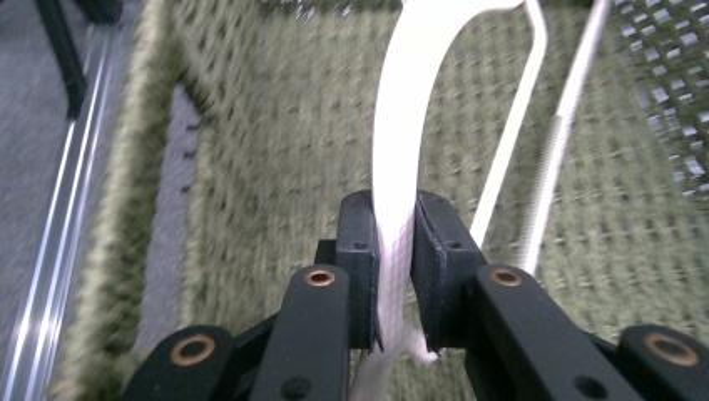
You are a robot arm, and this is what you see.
Relative to the camera, the spot at pixel [624, 71] sits at a depth of 240 mm.
Of the two, the spot at pixel [383, 346] and the spot at pixel [683, 203], the farther is the spot at pixel [683, 203].
A straight line from the spot at pixel [683, 203] to the spot at pixel [383, 346] would be 213 mm long.
Seen from the camera, the spot at pixel [380, 159] lies at a depth of 92 mm.
From the viewpoint of this photo, the spot at pixel [107, 96] is 1112 mm away.
The depth of the spot at pixel [484, 316] is 68 mm.
Relative to the camera, the spot at pixel [637, 192] sits at a depth of 207 mm.
